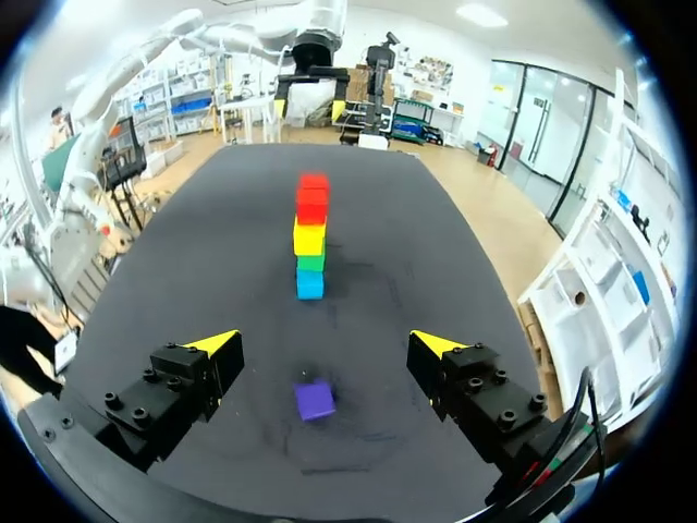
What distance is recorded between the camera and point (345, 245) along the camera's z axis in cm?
35.8

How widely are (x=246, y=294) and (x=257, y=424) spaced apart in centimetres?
16.0

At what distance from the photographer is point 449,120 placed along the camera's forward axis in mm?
3820

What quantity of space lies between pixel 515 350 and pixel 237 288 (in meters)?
0.40

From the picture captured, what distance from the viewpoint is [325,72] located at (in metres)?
0.32

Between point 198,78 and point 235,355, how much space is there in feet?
15.56

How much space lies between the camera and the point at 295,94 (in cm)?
332.5

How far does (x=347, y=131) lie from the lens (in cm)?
344.1

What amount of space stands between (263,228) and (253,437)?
310mm

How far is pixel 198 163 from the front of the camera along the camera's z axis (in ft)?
7.76

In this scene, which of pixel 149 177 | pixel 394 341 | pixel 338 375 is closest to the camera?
pixel 338 375

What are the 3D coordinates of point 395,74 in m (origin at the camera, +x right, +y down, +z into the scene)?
(1.161, -3.347, 3.209)

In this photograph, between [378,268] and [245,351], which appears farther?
[378,268]

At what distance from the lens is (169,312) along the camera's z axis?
0.783 feet

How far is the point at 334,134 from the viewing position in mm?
3408

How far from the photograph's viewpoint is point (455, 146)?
4.07 metres

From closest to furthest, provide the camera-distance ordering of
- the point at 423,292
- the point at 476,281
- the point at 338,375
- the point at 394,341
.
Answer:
1. the point at 338,375
2. the point at 394,341
3. the point at 423,292
4. the point at 476,281

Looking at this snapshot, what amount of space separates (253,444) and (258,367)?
0.277ft

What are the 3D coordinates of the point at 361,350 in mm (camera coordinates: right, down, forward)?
(30, 106, 238)

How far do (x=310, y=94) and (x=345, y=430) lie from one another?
173.88 inches

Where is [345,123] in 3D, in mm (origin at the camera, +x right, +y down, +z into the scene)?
(198, -2113, 3302)

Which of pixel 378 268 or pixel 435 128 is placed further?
pixel 435 128

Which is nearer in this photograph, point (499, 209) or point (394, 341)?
point (394, 341)
